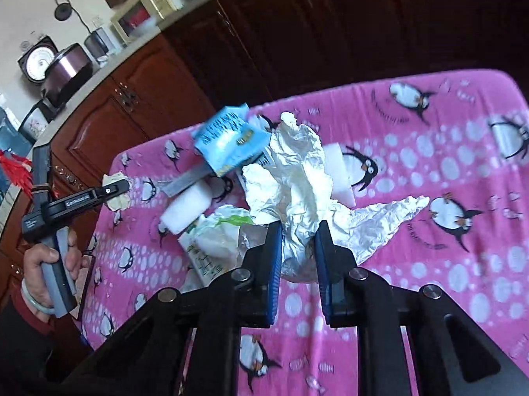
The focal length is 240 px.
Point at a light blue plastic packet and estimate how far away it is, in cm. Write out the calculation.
Position in the image: (226, 141)
Opposite edges: (205, 160), (250, 124)
Size in pixels = √((250 - 205)² + (160 - 124)²) = 58 px
Real size ≈ 6.7 cm
Depth = focal length × real size / size in pixels = 240 × 6.7 / 58 = 27.7 cm
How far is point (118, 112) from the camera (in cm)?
81.9
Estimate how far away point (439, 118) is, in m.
0.228
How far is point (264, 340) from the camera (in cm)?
18.3
